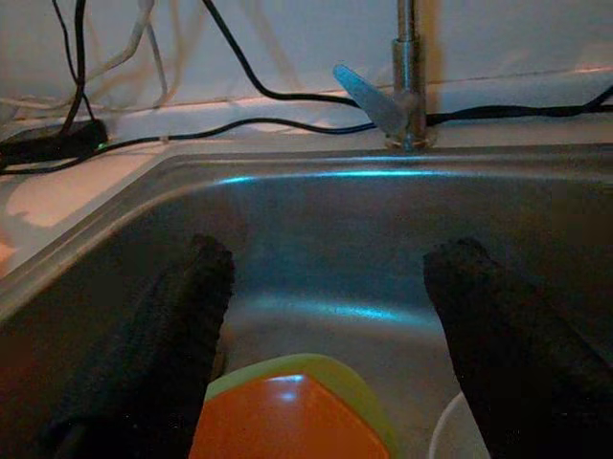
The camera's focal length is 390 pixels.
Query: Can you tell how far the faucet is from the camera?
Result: 31.3 cm
